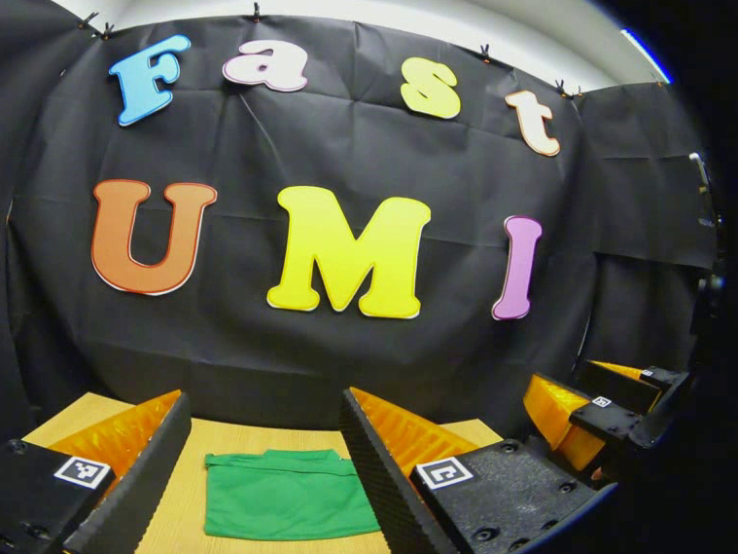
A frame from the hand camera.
Seen from the camera, the green fabric shirt at 285,498 lies at a depth of 41 cm.
Seen from the camera, the point at 155,355 lies at a depth of 55 cm.
Seen from the camera, the point at 299,193 lies at a depth of 63 cm.
Seen from the camera, the point at 248,108 lies at a depth of 58 cm.
Seen from the camera, the point at 144,239 lies at a depth of 54 cm.
Seen from the camera, the point at 40,310 lies at a depth of 44 cm.
The straight-line distance between the point at 276,109 and the green fabric shirt at 285,498 is 91 cm.
As far as I can tell, the point at 315,37 is 61 cm from the camera.
